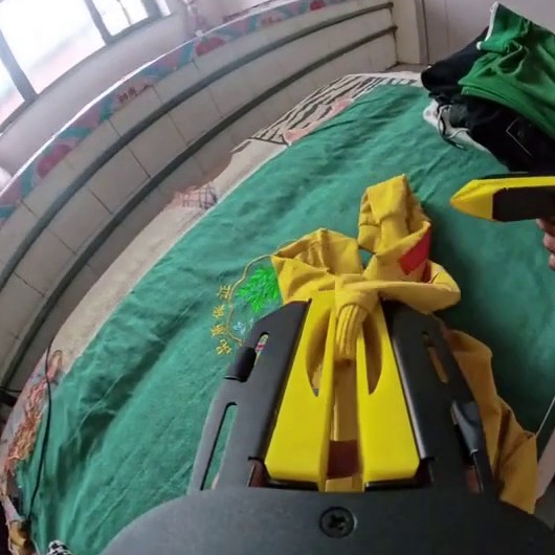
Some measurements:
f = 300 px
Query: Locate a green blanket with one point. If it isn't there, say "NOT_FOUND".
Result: x=176, y=371
